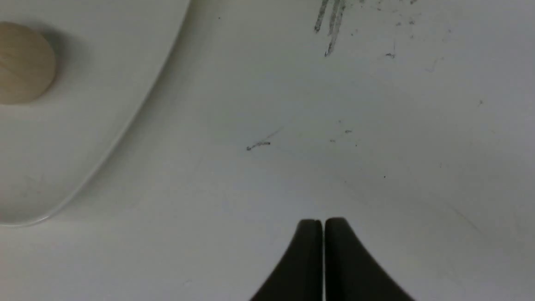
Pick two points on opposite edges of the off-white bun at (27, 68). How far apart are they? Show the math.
Actual span ~ 4.7 cm
Endpoints: (27, 27), (27, 101)
Apparent span = 101 - 27 = 74 px
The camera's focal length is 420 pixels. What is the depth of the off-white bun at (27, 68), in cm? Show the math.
Distance = focal length * actual span / apparent span = 420 * 4.7 / 74 = 26.7 cm
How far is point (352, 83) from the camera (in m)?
0.300
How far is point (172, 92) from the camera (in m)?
0.290
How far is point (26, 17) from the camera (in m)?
0.302
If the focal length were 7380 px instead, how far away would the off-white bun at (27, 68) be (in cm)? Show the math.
Distance = focal length * actual span / apparent span = 7380 * 4.7 / 74 = 468.7 cm
